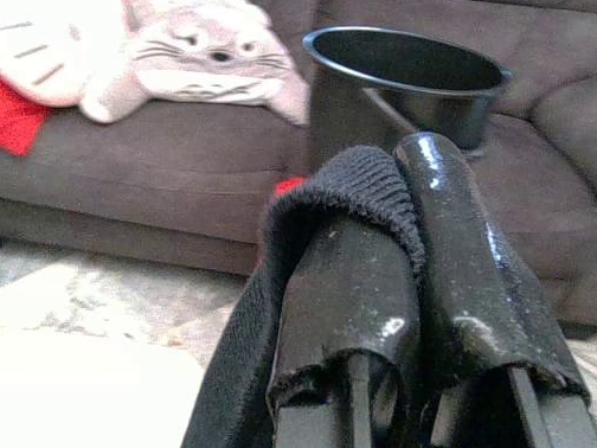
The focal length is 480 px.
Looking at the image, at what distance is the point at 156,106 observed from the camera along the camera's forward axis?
3.537 feet

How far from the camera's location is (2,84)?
0.97 metres

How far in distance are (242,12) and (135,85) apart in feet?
0.94

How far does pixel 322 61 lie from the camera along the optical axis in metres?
0.64

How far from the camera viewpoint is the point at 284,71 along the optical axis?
113.6 cm

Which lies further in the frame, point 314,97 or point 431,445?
point 314,97

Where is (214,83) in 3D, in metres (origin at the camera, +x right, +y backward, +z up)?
(-0.185, -1.076, 0.314)

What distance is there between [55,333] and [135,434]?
33.1cm

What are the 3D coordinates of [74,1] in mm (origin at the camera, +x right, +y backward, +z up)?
(-463, -1000, 460)

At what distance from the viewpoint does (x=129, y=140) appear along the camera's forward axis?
3.359 feet

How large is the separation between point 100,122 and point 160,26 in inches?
9.56

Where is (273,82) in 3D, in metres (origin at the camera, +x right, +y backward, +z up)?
(-0.058, -1.119, 0.332)

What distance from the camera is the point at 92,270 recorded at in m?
1.30

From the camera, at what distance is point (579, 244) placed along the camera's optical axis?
0.98 metres

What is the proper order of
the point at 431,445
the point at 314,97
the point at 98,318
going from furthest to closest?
the point at 98,318 → the point at 314,97 → the point at 431,445

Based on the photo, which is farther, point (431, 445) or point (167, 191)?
point (167, 191)

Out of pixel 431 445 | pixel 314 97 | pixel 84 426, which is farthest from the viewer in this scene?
pixel 84 426

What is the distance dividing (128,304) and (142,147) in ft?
1.36

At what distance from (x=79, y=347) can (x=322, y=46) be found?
828mm

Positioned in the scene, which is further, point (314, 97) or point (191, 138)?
point (191, 138)

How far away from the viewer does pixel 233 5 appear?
1072 mm

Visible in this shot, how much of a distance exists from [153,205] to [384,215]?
1.05 m

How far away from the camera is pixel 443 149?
0.252 feet
